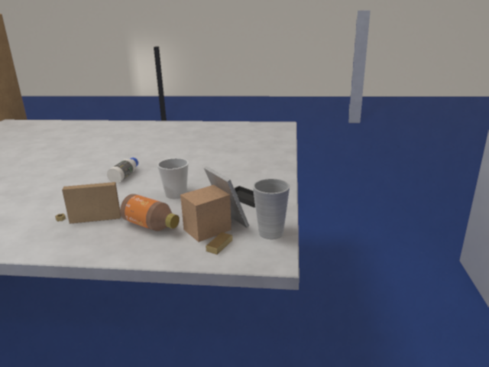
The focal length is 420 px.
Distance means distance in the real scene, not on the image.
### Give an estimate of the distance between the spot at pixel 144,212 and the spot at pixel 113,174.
0.304 m.

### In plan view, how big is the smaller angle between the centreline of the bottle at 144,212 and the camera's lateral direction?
33 deg.

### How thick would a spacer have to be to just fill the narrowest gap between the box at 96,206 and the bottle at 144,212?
0.027 m.

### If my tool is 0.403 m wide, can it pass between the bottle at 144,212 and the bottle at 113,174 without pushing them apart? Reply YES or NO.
NO.

